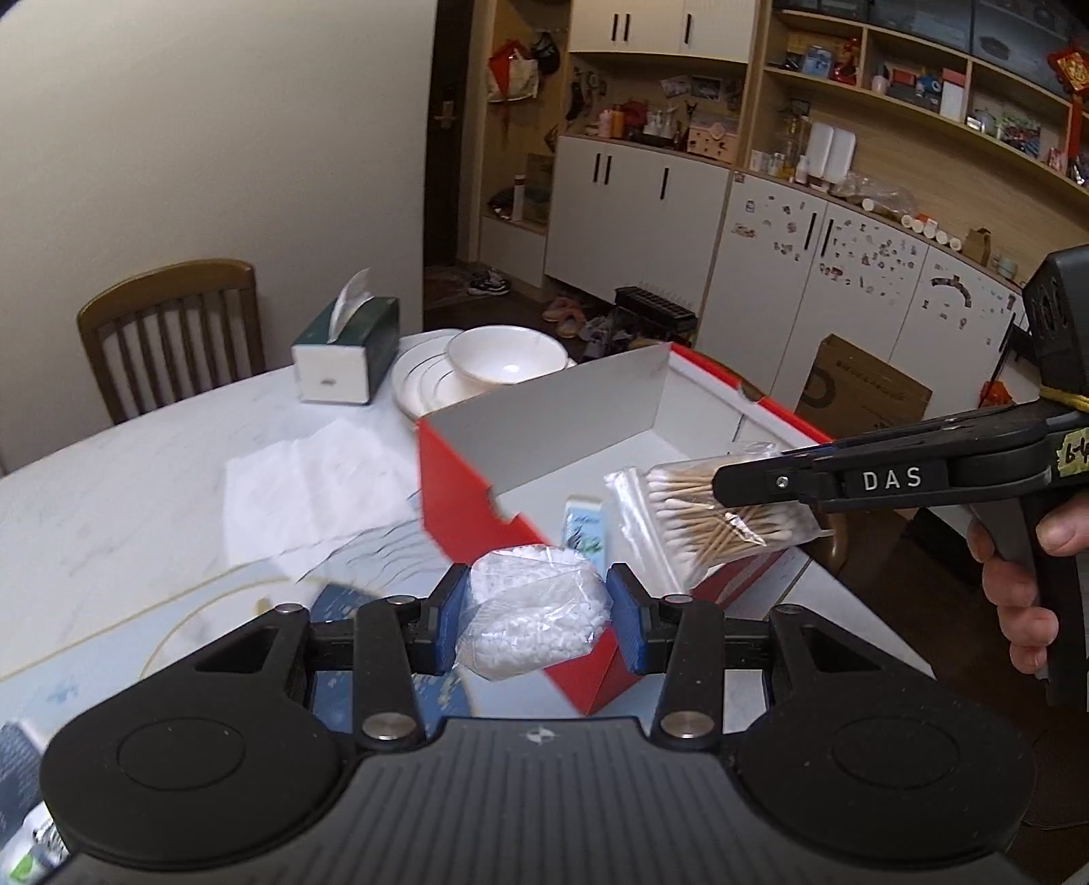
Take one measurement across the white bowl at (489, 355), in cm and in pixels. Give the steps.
Real size ≈ 11.7 cm
Edges: (446, 355), (567, 355)
Apparent size = 567 - 446 = 121 px
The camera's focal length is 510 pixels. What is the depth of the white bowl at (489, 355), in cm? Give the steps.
Distance = focal length × real size / apparent size = 510 × 11.7 / 121 = 49.3 cm
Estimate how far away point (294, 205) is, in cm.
100.8
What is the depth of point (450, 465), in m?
0.329
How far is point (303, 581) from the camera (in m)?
0.352
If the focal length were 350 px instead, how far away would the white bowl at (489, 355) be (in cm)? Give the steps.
Distance = focal length × real size / apparent size = 350 × 11.7 / 121 = 33.8 cm
